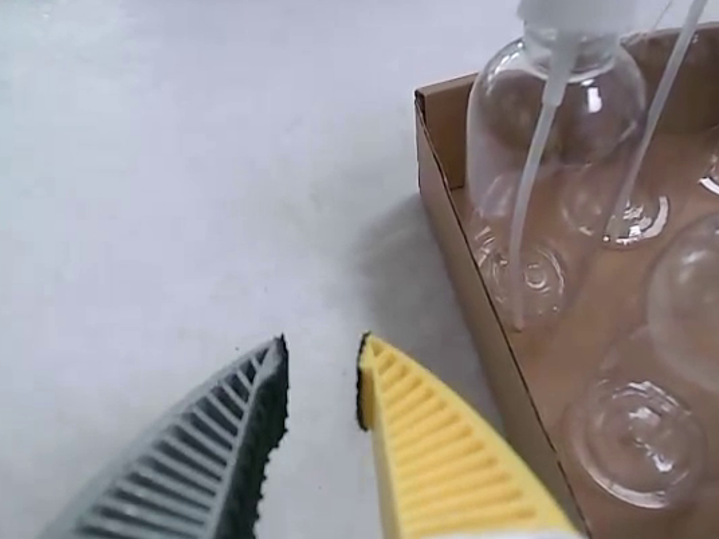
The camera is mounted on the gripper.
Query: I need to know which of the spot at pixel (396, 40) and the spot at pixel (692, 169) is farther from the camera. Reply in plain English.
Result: The spot at pixel (396, 40), by depth.
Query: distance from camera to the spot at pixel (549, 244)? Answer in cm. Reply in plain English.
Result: I'd say 19.3 cm.
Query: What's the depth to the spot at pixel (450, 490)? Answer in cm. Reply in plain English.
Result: It's 9.3 cm away.
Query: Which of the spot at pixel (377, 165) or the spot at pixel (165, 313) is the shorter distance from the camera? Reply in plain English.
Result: The spot at pixel (165, 313) is nearer the lens.
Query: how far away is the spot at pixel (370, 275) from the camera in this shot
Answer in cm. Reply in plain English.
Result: The depth is 23.3 cm.
